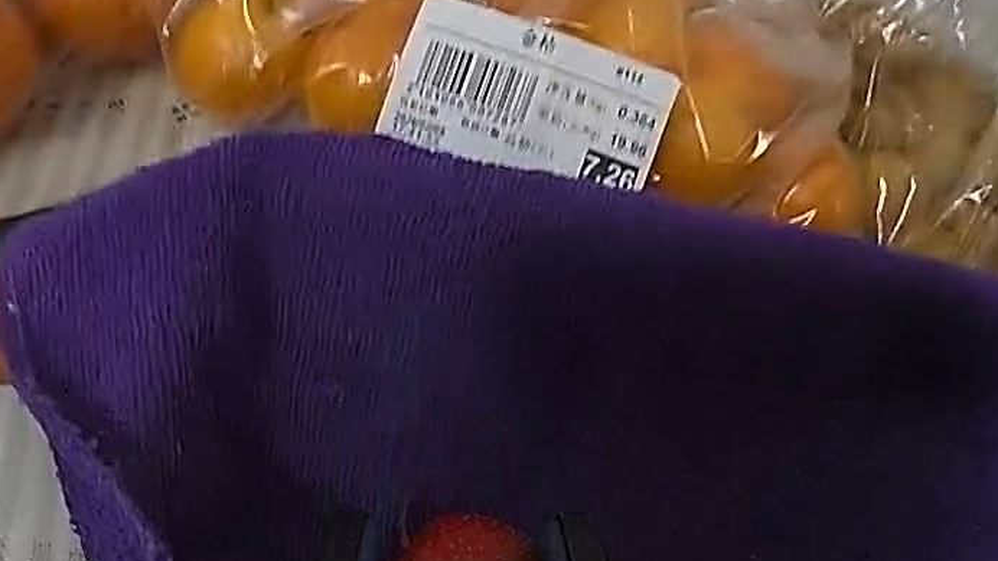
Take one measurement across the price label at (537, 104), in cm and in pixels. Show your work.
True size ~ 5.6 cm
Opposite edges: (398, 56), (658, 147)
Size in pixels = sqrt((658 - 398)**2 + (147 - 56)**2) = 275 px
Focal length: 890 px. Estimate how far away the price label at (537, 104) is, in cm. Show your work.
Distance from the camera = focal length * true size / size in pixels = 890 * 5.6 / 275 = 18.1 cm
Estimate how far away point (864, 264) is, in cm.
15.9
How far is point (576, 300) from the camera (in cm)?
15.1
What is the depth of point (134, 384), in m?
0.110
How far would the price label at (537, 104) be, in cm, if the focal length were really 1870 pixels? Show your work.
Distance from the camera = focal length * true size / size in pixels = 1870 * 5.6 / 275 = 38.1 cm
